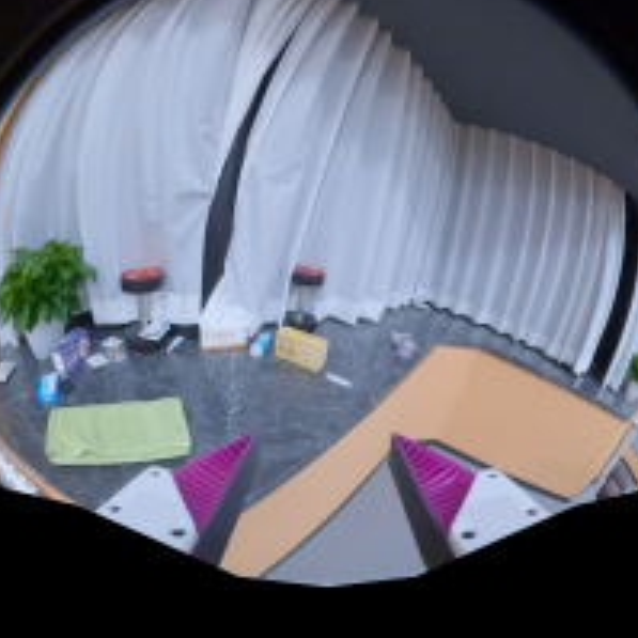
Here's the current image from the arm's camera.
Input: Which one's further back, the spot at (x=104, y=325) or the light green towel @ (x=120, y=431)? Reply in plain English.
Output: Looking at the spot at (x=104, y=325) and the light green towel @ (x=120, y=431), the one further back is the spot at (x=104, y=325).
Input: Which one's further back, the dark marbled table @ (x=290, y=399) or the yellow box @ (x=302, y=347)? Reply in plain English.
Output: Looking at the dark marbled table @ (x=290, y=399) and the yellow box @ (x=302, y=347), the one further back is the yellow box.
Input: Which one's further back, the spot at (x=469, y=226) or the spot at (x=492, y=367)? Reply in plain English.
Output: Looking at the spot at (x=469, y=226) and the spot at (x=492, y=367), the one further back is the spot at (x=469, y=226).
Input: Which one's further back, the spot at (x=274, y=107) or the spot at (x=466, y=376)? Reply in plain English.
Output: Looking at the spot at (x=274, y=107) and the spot at (x=466, y=376), the one further back is the spot at (x=466, y=376).
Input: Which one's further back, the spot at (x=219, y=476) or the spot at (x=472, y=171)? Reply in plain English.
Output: Looking at the spot at (x=219, y=476) and the spot at (x=472, y=171), the one further back is the spot at (x=472, y=171).
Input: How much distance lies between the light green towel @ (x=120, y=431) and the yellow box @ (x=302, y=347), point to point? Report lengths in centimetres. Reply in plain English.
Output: Measured point to point, the light green towel @ (x=120, y=431) and the yellow box @ (x=302, y=347) are 63 cm apart.
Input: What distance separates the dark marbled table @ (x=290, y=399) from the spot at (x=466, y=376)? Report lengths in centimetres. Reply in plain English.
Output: A straight line from the dark marbled table @ (x=290, y=399) to the spot at (x=466, y=376) would be 139 cm long.
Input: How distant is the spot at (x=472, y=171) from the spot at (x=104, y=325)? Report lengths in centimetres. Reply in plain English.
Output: Taking depth into account, the spot at (x=104, y=325) and the spot at (x=472, y=171) are 245 cm apart.
